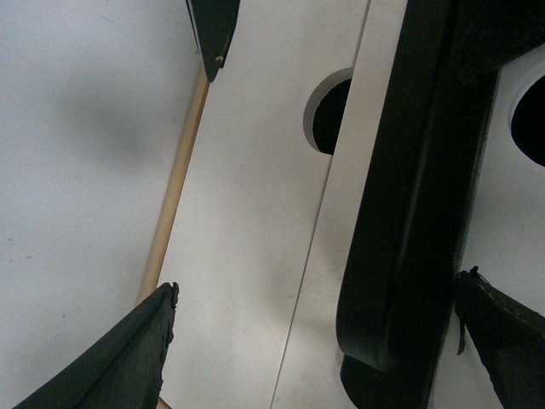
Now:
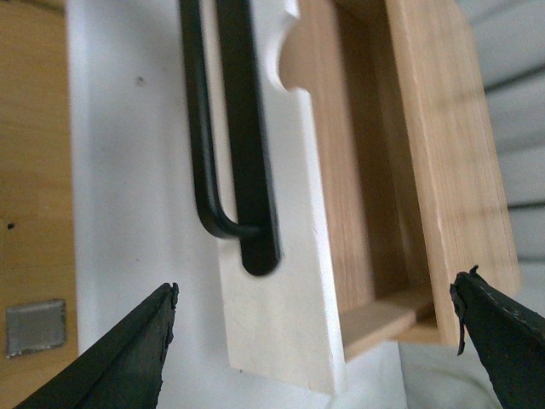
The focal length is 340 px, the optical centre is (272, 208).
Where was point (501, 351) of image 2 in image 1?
on the gripper
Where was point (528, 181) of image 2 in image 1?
out of view
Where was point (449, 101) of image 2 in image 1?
out of view
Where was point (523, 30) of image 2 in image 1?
out of view
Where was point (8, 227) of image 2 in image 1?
out of view
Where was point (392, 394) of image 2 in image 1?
out of view
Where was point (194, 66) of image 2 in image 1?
moved
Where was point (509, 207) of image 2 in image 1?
out of view
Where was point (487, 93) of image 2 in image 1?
out of view
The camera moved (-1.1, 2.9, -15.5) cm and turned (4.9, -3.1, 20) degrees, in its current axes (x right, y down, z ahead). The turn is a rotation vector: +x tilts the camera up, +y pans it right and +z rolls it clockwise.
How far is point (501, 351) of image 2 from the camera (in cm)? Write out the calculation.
In image 1: it moves with the camera, so can't triangulate
Estimated depth ~ 8.2 cm
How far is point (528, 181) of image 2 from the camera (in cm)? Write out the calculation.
In image 1: out of view, so can't triangulate
Estimated depth ~ 42.9 cm
